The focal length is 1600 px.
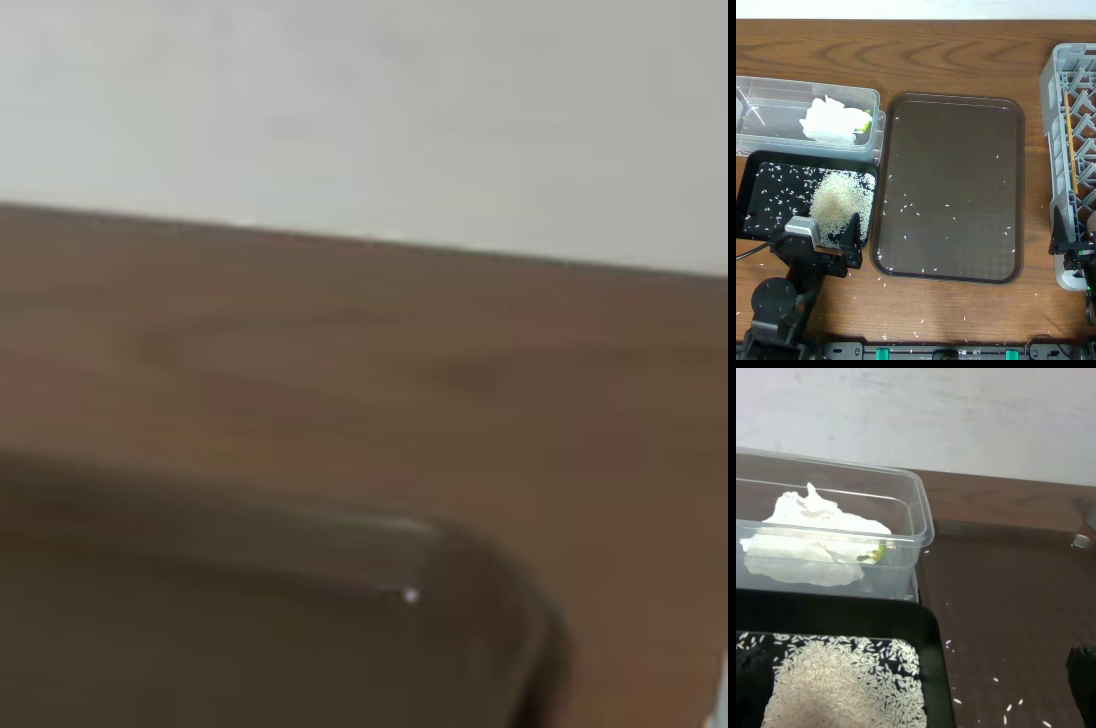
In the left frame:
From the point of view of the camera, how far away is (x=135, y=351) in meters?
0.560

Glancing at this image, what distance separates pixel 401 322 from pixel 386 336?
0.047 feet

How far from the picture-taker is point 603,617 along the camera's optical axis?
1.346 ft

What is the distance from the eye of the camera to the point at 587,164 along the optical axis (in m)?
0.603

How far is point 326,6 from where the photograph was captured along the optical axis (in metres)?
0.610

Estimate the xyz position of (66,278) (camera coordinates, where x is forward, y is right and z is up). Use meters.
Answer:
(0.616, -0.102, 0.030)

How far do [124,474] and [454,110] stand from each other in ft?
0.720

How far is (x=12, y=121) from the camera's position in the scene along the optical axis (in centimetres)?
66.7

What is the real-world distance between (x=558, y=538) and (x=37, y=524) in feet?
0.462

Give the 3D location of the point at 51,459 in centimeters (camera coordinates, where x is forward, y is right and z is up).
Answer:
(46.9, -8.3, -2.8)

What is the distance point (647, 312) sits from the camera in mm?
581

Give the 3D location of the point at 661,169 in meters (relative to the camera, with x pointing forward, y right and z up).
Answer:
(0.595, 0.112, 0.073)

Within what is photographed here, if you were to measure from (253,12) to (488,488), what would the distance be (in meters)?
0.232

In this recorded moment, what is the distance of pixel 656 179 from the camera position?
0.597 metres

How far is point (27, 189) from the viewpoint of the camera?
0.677 metres

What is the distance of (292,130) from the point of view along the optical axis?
0.633 meters
